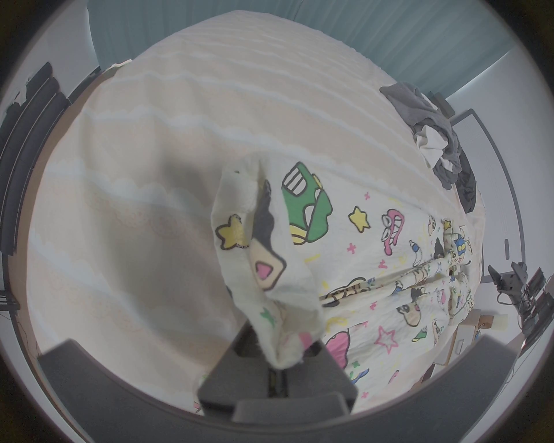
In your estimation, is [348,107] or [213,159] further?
[348,107]

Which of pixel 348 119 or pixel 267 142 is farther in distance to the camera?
pixel 348 119

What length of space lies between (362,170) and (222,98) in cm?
17.2

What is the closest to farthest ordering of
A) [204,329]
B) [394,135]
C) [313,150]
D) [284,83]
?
[204,329] → [313,150] → [284,83] → [394,135]

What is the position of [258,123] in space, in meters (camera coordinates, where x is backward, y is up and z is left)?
(-0.125, 0.092, 0.018)

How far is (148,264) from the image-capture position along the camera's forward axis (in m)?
0.07

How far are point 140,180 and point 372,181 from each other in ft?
0.73

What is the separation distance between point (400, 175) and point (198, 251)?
0.909 feet

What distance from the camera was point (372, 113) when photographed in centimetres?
21.4

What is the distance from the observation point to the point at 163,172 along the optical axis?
3.53 inches

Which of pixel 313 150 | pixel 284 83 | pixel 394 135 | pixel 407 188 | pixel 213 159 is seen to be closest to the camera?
pixel 213 159

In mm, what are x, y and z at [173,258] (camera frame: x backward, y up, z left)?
(-80, -23, 64)

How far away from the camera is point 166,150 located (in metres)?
0.09

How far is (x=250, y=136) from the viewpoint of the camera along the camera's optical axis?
0.389 ft

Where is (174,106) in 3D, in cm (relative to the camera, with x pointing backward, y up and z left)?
(-10.4, 11.2, 10.0)

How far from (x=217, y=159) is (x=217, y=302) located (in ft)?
0.33

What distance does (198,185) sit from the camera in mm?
96

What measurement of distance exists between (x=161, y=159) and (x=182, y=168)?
2.1 centimetres

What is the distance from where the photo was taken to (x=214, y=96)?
119 millimetres

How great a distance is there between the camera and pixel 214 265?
0.09 meters

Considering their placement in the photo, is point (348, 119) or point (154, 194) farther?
point (348, 119)

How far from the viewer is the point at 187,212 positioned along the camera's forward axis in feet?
0.29

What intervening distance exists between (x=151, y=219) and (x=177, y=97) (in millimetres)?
130
